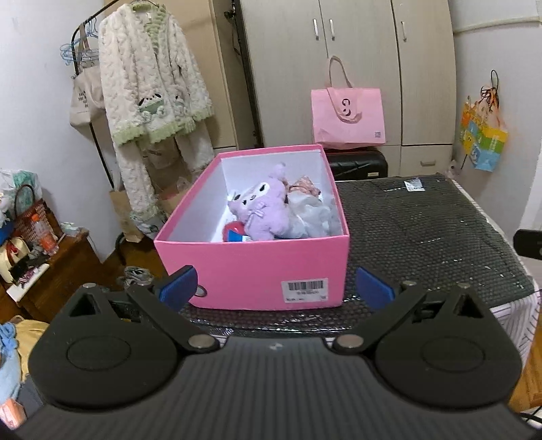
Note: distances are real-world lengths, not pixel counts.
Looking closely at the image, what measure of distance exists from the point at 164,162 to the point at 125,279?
28.38 inches

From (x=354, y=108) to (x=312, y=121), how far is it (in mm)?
191

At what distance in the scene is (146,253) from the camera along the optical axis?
1.493m

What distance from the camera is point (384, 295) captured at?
9.7 centimetres

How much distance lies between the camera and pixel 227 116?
1.267 m

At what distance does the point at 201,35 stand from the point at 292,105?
24.22 inches

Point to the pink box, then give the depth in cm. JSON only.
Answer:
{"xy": [252, 267], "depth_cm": 25.2}

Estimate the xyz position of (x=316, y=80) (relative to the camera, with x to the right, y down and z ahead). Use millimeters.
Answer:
(192, -587, 1038)

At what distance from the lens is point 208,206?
0.419 metres

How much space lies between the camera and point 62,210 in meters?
1.006

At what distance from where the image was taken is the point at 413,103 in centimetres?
103.7

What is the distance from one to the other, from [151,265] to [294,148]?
1.275 meters

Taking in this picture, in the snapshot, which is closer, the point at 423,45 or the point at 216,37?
the point at 423,45

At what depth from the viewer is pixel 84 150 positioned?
3.713 feet

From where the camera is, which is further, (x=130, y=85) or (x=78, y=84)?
(x=78, y=84)

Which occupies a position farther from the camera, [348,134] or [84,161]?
[84,161]

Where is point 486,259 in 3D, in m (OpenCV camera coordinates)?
(0.332, 0.079, 0.286)

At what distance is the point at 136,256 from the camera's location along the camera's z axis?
4.801 ft
